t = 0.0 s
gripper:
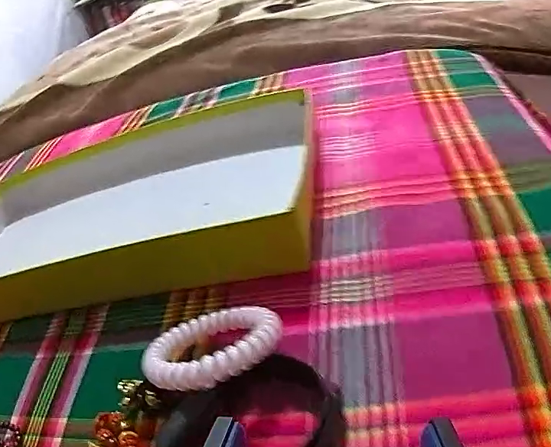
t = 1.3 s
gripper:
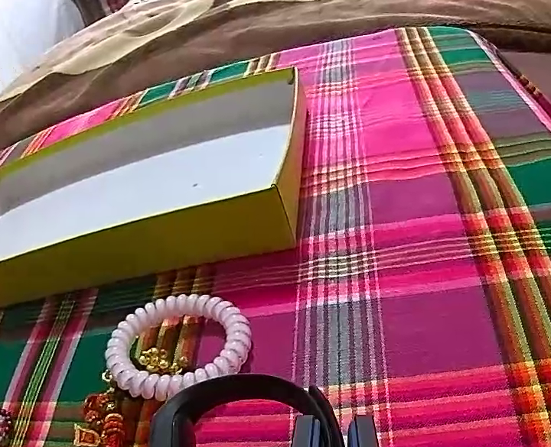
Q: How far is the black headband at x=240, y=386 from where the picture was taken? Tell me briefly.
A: About 13.0 cm from the camera.
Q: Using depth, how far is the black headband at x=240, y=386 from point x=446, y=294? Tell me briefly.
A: About 8.5 cm apart.
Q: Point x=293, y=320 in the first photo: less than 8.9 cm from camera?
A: No.
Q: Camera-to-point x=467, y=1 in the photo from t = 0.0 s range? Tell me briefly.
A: Estimated at 87.1 cm.
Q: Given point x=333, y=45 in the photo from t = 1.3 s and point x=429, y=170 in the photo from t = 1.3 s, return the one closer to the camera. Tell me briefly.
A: Point x=429, y=170 in the photo from t = 1.3 s, I think.
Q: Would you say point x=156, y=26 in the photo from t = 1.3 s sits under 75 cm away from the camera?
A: No.
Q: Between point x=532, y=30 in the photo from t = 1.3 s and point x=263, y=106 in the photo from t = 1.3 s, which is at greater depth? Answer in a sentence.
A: My answer is point x=532, y=30 in the photo from t = 1.3 s.
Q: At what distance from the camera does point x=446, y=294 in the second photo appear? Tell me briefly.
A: 16.5 cm, roughly.
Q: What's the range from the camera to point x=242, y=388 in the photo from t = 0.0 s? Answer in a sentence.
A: That's 16.6 cm.
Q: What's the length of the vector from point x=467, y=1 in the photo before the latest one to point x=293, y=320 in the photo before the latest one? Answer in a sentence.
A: I get 94.8 cm.
